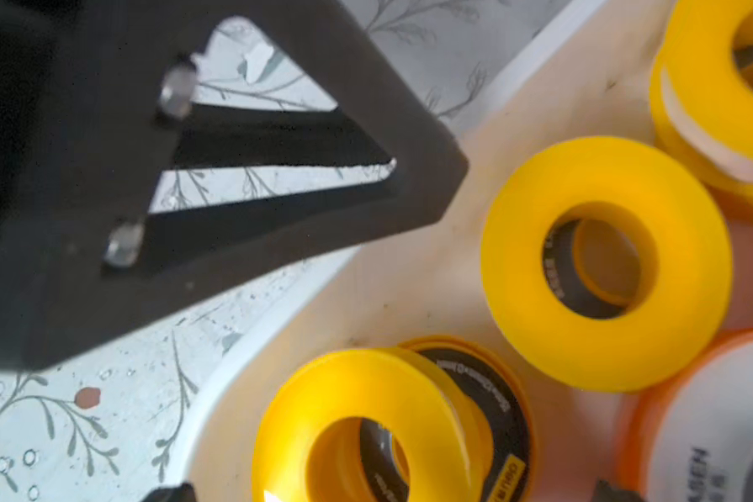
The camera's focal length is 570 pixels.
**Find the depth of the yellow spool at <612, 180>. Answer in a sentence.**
Seen from the camera, the yellow spool at <612, 180> lies at a depth of 14.1 centimeters.

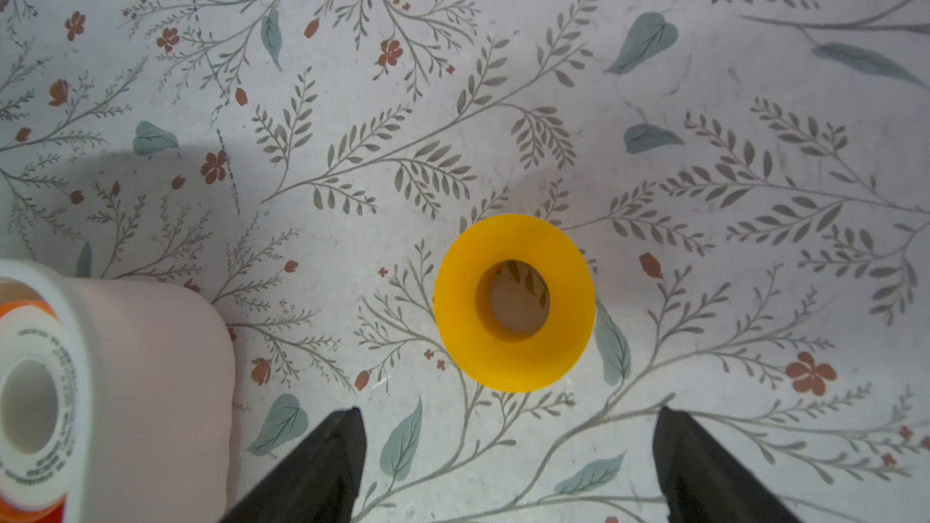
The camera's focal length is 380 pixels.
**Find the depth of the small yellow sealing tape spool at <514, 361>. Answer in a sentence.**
Seen from the camera, the small yellow sealing tape spool at <514, 361> lies at a depth of 13.3 centimeters.

